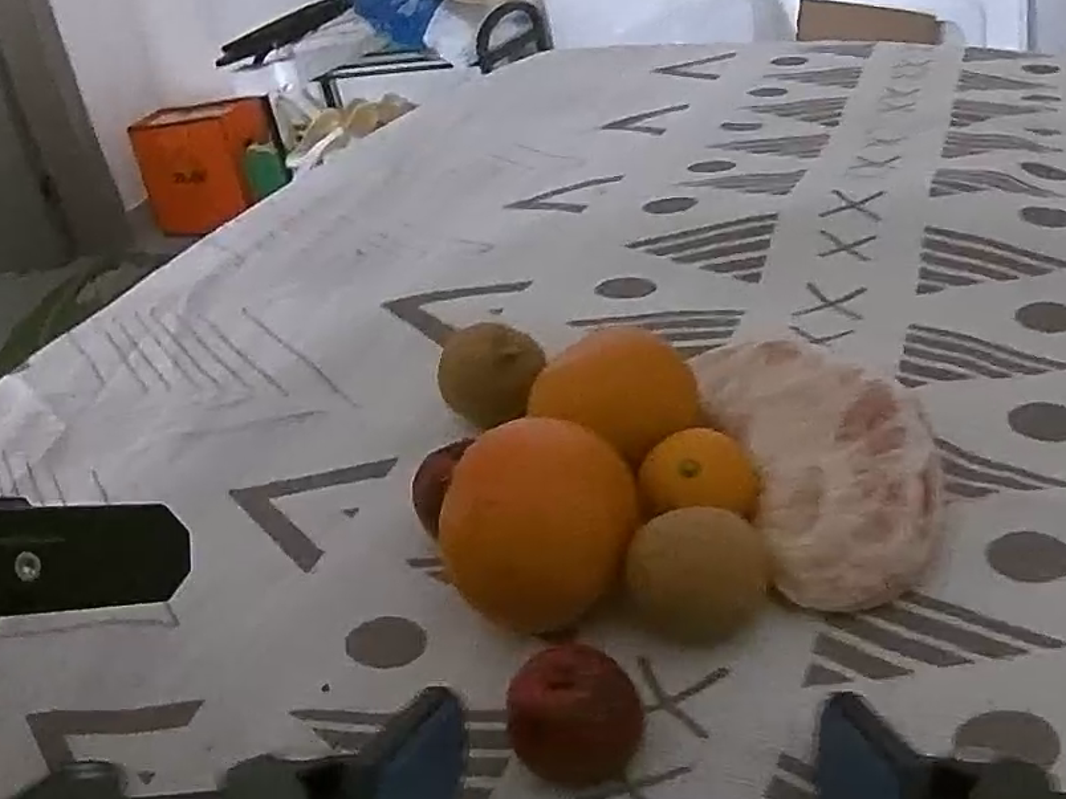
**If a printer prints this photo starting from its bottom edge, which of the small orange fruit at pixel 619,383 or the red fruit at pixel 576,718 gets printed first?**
the red fruit

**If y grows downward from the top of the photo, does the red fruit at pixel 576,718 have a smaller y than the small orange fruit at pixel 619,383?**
no

